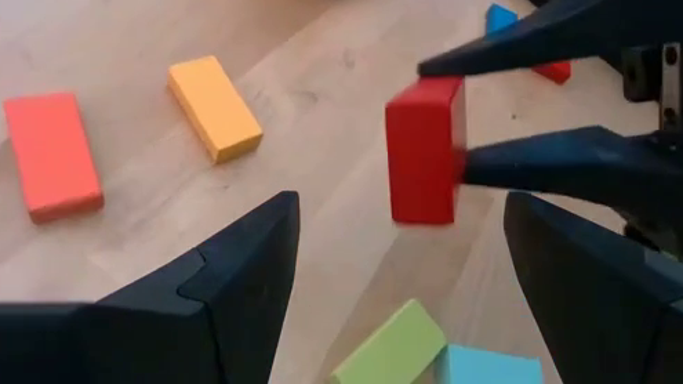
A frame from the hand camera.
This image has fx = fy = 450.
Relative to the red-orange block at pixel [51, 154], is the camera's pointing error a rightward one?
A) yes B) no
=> A
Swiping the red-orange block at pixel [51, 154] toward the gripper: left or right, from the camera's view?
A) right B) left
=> A
